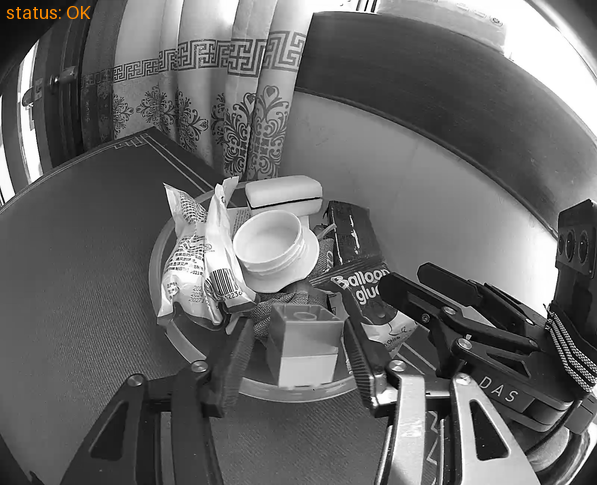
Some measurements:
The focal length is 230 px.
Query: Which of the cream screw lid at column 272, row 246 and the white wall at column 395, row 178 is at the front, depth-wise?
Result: the cream screw lid
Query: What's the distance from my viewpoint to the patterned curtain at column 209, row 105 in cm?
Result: 27.2 cm
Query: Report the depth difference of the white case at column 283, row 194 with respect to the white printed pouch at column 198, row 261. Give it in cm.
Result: 5.6 cm
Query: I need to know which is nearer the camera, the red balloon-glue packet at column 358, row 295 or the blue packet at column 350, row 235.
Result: the red balloon-glue packet
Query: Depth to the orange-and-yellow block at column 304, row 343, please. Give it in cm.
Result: 10.9 cm
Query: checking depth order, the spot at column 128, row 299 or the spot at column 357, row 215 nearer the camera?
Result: the spot at column 128, row 299
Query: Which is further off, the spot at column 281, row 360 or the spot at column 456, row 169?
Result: the spot at column 456, row 169
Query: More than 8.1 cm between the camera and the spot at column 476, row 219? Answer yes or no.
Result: yes
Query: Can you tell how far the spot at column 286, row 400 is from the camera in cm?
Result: 11.4 cm
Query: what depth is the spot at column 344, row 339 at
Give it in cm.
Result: 11.1 cm
